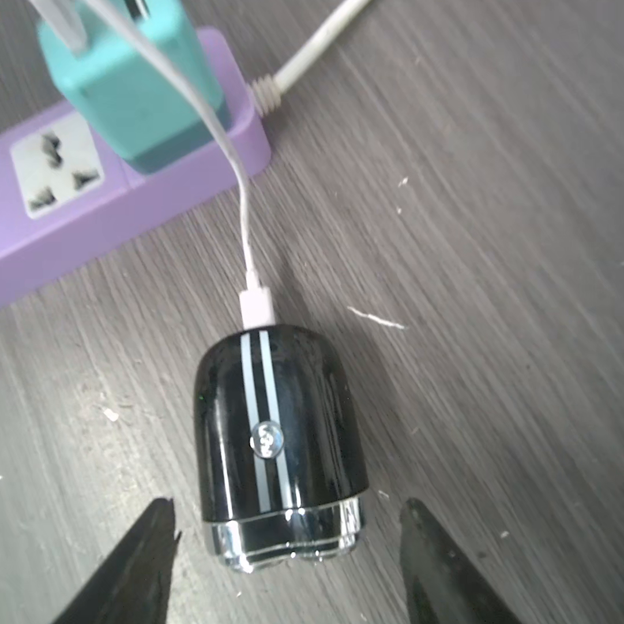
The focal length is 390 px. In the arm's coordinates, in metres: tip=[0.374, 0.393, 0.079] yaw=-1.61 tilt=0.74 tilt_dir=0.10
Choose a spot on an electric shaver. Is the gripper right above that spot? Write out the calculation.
Electric shaver: pixel (281, 432)
Going straight down, the gripper lands at: (312, 498)
Offset right in the picture ≈ -0.010 m
Offset up in the picture ≈ 0.018 m
Picture right, in the arm's axes = (cos(yaw), sin(yaw)) = (cos(-1.61), sin(-1.61)) = (-0.039, -0.999)
Picture up, in the arm's axes = (-sin(yaw), cos(yaw)) = (0.999, -0.039)
Move = offset right × picture right + offset up × picture up = -0.010 × (-0.039, -0.999) + 0.018 × (0.999, -0.039) = (0.018, 0.009) m
Target = tip + move = (0.374, 0.393) + (0.018, 0.009) = (0.392, 0.402) m
Length of the move = √(0.018² + 0.009²) = 0.02012 m
Lined up (within 0.02 m)? 0.02012 ≥ 0.02, so no
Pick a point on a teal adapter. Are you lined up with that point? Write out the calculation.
Teal adapter: pixel (131, 79)
Going straight down, the gripper lands at: (312, 498)
Offset right in the picture ≈ -0.048 m
Offset up in the picture ≈ 0.107 m
Picture right, in the arm's axes = (cos(yaw), sin(yaw)) = (cos(-1.61), sin(-1.61)) = (-0.039, -0.999)
Picture up, in the arm's axes = (-sin(yaw), cos(yaw)) = (0.999, -0.039)
Move = offset right × picture right + offset up × picture up = -0.048 × (-0.039, -0.999) + 0.107 × (0.999, -0.039) = (0.109, 0.044) m
Target = tip + move = (0.374, 0.393) + (0.109, 0.044) = (0.483, 0.437) m
Length of the move = √(0.109² + 0.044²) = 0.118 m
Lined up (within 0.02 m)? 0.118 ≥ 0.02, so no
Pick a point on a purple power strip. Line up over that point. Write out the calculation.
Purple power strip: pixel (53, 228)
Going straight down, the gripper lands at: (312, 498)
Offset right in the picture ≈ -0.100 m
Offset up in the picture ≈ 0.085 m
Picture right, in the arm's axes = (cos(yaw), sin(yaw)) = (cos(-1.61), sin(-1.61)) = (-0.039, -0.999)
Picture up, in the arm's axes = (-sin(yaw), cos(yaw)) = (0.999, -0.039)
Move = offset right × picture right + offset up × picture up = -0.100 × (-0.039, -0.999) + 0.085 × (0.999, -0.039) = (0.089, 0.097) m
Target = tip + move = (0.374, 0.393) + (0.089, 0.097) = (0.463, 0.490) m
Length of the move = √(0.089² + 0.097²) = 0.132 m
Lined up already (within 0.02 m)? 0.132 ≥ 0.02, so no
